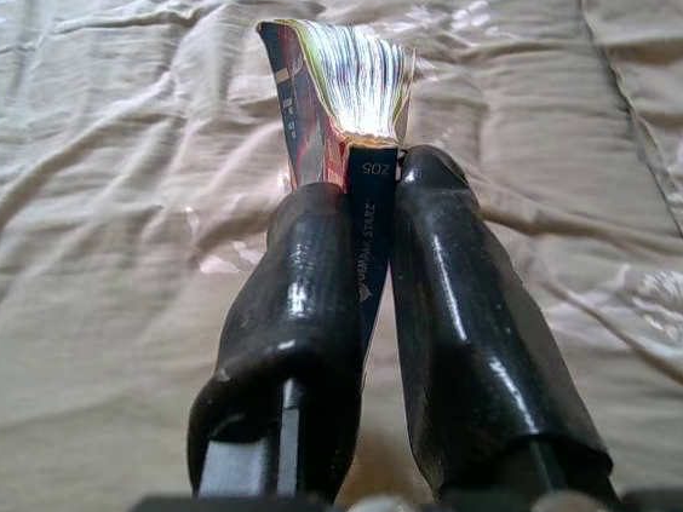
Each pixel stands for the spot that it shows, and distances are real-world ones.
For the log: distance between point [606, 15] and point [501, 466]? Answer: 19.9 inches
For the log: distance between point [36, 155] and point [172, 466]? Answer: 11.7 inches
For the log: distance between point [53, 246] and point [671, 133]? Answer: 20.1 inches
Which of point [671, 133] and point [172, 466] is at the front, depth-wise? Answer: Point [172, 466]
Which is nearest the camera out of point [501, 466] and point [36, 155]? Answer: Point [501, 466]
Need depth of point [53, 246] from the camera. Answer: 15.5 inches
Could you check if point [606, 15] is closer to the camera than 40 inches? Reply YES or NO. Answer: YES
